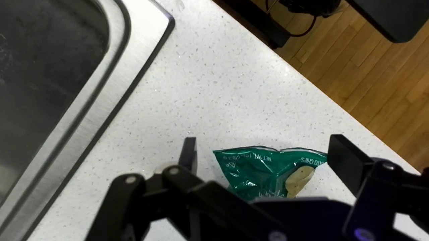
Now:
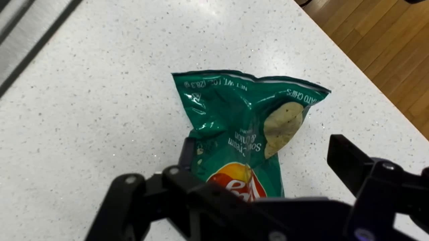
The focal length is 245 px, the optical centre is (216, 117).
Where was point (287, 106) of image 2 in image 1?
[302, 168]
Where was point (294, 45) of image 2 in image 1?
[301, 106]
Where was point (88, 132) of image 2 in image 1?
hidden
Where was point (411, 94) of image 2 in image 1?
[407, 82]
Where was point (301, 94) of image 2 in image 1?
[311, 160]
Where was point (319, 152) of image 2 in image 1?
[327, 185]
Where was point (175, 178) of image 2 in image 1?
on the gripper
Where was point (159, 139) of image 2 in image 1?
hidden
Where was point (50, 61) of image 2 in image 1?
[112, 139]
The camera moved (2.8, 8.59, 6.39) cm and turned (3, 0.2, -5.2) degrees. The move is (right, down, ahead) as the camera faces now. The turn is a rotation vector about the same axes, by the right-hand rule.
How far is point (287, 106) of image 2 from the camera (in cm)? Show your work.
In image 1: (302, 168)
Lens distortion: small
Without the rotation = (302, 168) rotated by (-3, -0.2, 5.2) degrees = (297, 189)
Parallax in y = 189 - 106 = 83 px
Pixels from centre = 189 - 117 = 72 px
Depth = (focal length · move down - pixels from centre · move ahead) / parallax = (245 · 8.59 - 72 · 6.39) / 83 = (2104.55 - 460.08) / 83 = 1644.47 / 83 = 19.8 cm
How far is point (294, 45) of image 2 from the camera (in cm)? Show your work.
In image 1: (301, 106)
Lens distortion: small
Without the rotation = (301, 106) rotated by (-3, -0.2, 5.2) degrees = (300, 127)
Parallax in y = 127 - 45 = 82 px
Pixels from centre = 127 - 117 = 10 px
Depth = (focal length · move down - pixels from centre · move ahead) / parallax = (245 · 8.59 - 10 · 6.39) / 82 = (2104.55 - 63.9) / 82 = 2040.65 / 82 = 24.9 cm
